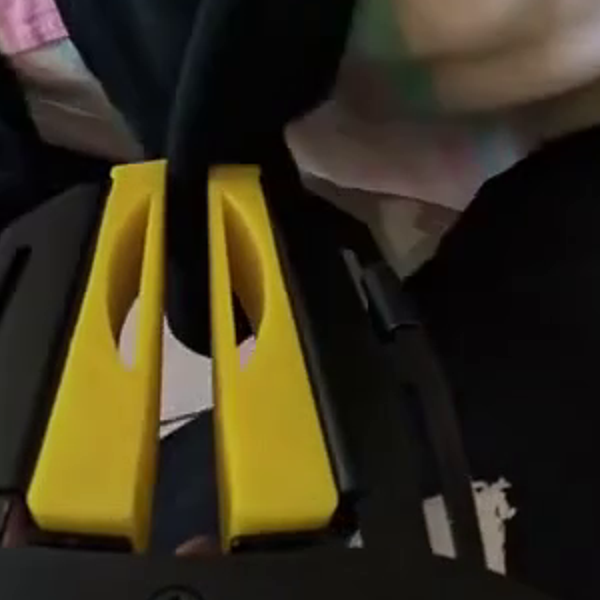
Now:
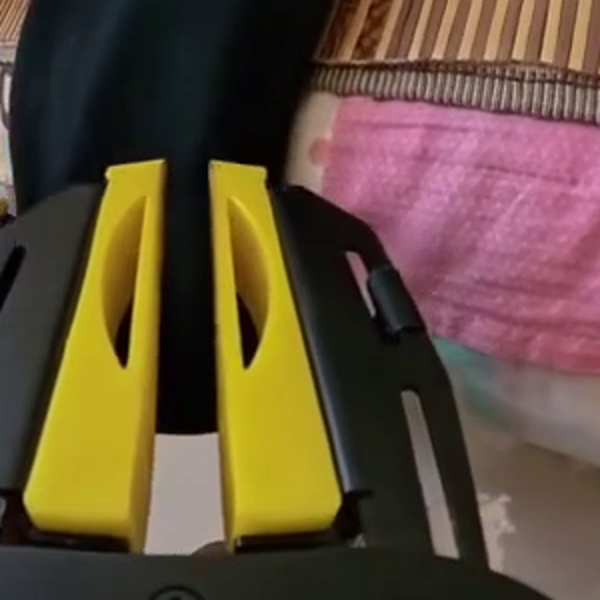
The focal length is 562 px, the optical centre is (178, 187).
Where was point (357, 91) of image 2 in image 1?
out of view
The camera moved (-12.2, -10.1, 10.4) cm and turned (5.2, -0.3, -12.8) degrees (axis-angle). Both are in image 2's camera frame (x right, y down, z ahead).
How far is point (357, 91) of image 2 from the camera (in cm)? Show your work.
Same point in image 1: out of view, so can't triangulate
Estimated depth ~ 17.0 cm
